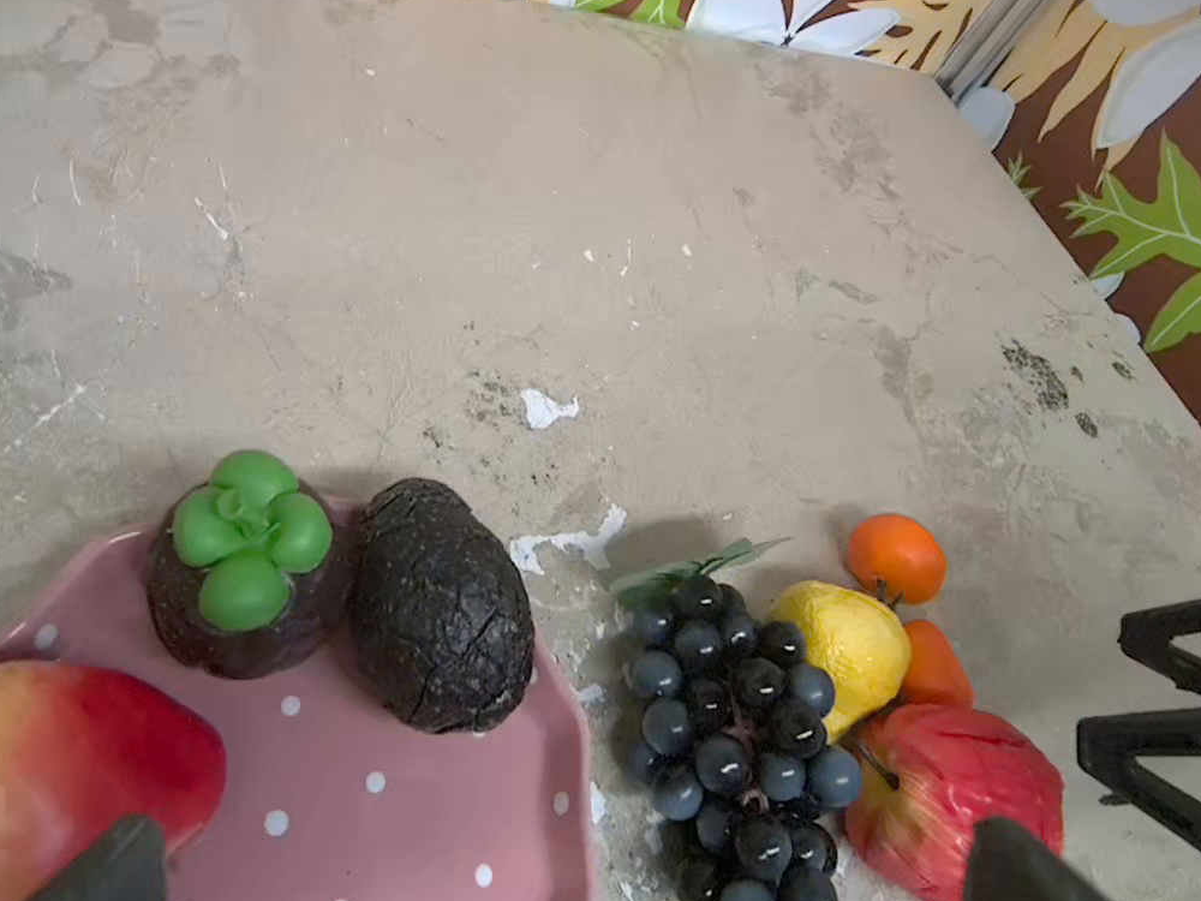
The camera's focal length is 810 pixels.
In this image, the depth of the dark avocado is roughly 24.2 centimetres.
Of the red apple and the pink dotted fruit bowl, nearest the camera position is the red apple.
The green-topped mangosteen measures 5.9 centimetres across.
